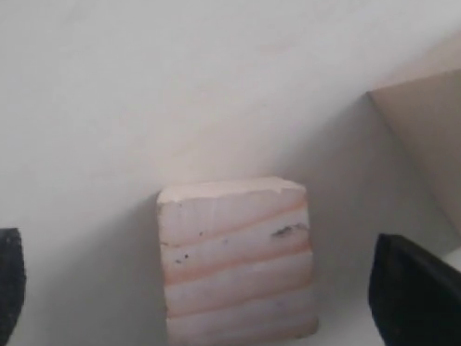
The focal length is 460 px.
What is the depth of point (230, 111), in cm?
19.9
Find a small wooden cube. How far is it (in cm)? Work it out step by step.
Position in the image: (236, 252)
Edges: (163, 268), (311, 256)
Size in pixels = sqrt((311 - 163)^2 + (268 - 256)^2) = 148 px
Actual size ≈ 4.9 cm
Depth = focal length * actual size / size in pixels = 460 * 4.9 / 148 = 15.2 cm
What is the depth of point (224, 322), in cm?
15.0
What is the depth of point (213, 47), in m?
0.199
